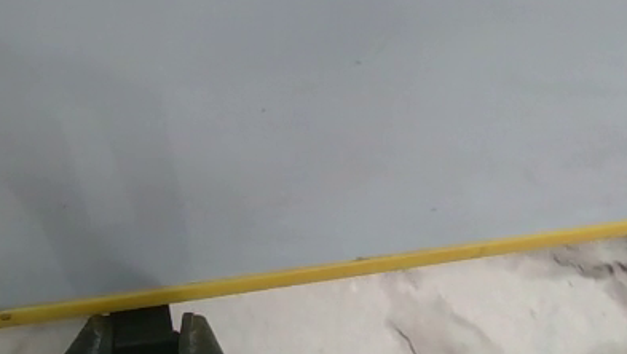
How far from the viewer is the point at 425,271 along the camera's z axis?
0.628ft

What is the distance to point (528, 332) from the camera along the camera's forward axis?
20.6 cm

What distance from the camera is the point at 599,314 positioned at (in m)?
0.216

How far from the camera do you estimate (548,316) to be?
20.9cm

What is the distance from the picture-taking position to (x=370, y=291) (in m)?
0.185

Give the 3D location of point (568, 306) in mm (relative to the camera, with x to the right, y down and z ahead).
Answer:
(72, 38, 212)

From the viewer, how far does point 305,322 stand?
0.179m

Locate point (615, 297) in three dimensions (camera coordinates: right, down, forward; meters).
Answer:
(0.087, 0.036, 0.219)

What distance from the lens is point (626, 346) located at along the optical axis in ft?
0.721

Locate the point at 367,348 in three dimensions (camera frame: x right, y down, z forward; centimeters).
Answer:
(1.4, 4.6, 18.6)

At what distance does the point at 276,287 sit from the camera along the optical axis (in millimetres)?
176

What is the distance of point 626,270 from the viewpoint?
0.723ft

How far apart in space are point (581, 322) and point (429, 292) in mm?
52
